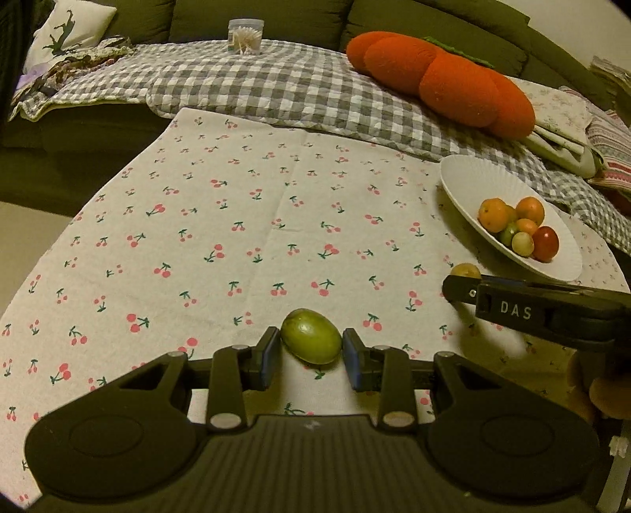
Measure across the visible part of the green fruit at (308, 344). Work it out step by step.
Physical size: about 2.7 cm
Endpoints: (299, 359), (325, 317)
Size in pixels = sqrt((325 - 299)^2 + (359 - 317)^2) = 49 px
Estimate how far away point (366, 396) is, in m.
0.160
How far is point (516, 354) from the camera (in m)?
0.191
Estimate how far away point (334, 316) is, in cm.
19.4
